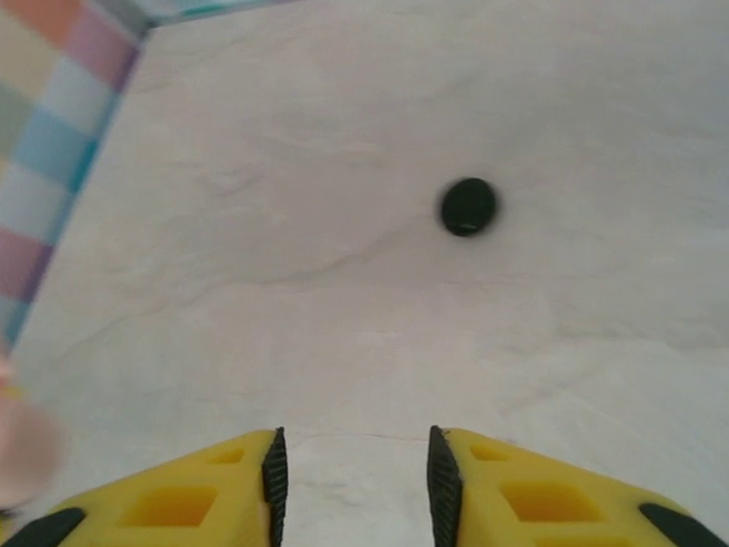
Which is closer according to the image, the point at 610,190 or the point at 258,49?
the point at 610,190

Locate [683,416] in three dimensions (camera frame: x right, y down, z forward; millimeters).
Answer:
(191, 86, 301)

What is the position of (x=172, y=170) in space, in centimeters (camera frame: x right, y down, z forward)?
(-23.5, -12.6, 59.5)

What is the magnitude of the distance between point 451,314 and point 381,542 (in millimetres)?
172

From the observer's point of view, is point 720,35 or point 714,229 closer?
point 714,229

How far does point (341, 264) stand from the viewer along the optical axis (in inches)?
17.43

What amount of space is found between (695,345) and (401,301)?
0.657 feet

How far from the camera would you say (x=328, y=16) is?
56.1cm

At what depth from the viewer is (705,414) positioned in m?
0.296

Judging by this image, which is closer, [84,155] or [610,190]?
[610,190]

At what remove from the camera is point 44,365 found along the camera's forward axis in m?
0.585

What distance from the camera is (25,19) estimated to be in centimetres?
63.9

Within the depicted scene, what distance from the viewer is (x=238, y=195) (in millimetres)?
530

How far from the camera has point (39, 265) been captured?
698 millimetres

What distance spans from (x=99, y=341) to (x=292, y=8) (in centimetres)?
45.9

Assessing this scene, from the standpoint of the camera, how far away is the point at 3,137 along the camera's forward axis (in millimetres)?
634

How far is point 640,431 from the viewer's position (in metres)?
0.307

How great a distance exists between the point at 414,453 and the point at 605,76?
0.326 metres

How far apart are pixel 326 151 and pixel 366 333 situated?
197 mm

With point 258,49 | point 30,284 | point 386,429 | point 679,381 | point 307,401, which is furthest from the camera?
point 30,284

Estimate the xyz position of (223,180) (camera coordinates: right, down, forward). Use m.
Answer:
(-0.159, -0.105, 0.549)

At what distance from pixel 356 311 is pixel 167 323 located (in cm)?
22.3

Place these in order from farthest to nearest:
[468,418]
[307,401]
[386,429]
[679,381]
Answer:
[307,401], [386,429], [468,418], [679,381]
